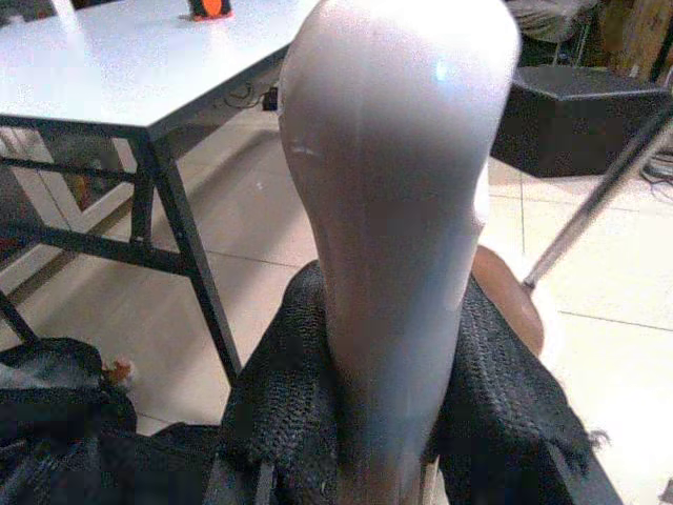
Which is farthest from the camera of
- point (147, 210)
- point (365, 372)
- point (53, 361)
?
point (53, 361)

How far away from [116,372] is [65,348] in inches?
4.50

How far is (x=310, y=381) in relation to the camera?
0.060 metres

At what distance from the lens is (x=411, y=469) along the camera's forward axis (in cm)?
7.2

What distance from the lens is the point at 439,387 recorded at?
0.207ft

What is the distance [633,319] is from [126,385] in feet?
3.852

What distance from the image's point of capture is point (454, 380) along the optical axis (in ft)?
0.215

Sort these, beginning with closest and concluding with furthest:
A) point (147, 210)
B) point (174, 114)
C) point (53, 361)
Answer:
point (174, 114) < point (147, 210) < point (53, 361)

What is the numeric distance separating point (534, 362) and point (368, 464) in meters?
0.030

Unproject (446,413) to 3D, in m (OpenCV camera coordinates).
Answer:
(0.017, 0.025, 0.068)

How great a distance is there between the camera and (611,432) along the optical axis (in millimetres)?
814

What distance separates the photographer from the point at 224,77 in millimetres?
501

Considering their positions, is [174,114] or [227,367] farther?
[227,367]

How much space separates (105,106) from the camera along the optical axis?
0.444m

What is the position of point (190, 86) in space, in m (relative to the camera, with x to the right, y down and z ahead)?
(-0.169, -0.188, 0.481)

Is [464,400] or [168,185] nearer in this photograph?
[464,400]

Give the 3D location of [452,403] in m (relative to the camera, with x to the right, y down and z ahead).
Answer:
(0.017, 0.023, 0.066)

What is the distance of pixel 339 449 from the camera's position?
0.205 feet

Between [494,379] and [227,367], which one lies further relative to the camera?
[227,367]

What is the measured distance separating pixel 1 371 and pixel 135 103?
0.566 meters

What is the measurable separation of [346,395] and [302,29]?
58 millimetres

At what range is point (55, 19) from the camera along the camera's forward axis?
2.965 ft
